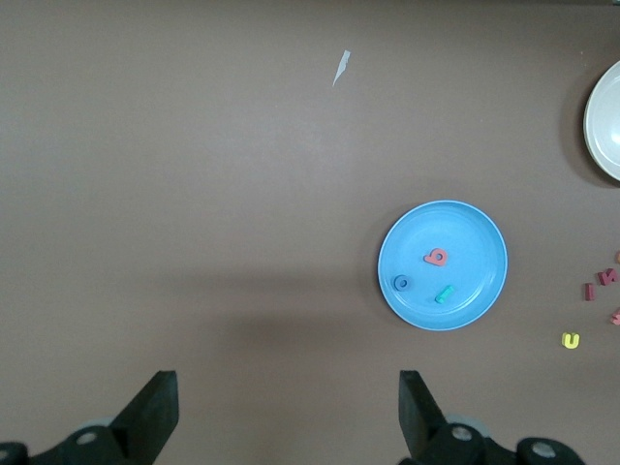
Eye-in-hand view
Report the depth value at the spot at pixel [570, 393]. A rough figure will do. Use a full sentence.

The distance from the camera to the spot at pixel [570, 393] is 61 cm.

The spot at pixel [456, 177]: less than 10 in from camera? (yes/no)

No

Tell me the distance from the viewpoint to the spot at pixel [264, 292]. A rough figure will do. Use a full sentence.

Looking through the camera, the spot at pixel [264, 292] is about 57 cm away.

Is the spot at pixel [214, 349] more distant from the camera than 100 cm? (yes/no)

No

